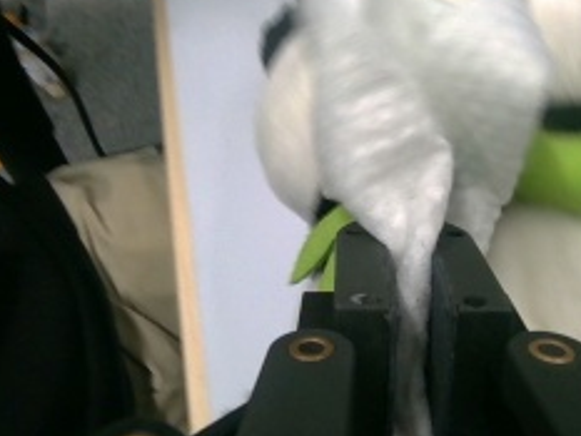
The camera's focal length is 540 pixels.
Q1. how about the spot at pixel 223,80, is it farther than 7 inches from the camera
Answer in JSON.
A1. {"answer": true}

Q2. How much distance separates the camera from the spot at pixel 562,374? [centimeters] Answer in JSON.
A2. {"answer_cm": 6.0}

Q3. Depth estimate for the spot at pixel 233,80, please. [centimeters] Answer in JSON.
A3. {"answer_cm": 27.3}

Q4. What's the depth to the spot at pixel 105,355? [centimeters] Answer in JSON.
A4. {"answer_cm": 31.3}

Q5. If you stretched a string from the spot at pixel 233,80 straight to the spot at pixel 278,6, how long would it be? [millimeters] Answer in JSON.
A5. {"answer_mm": 54}

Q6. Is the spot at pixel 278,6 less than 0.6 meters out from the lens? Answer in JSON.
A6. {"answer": true}

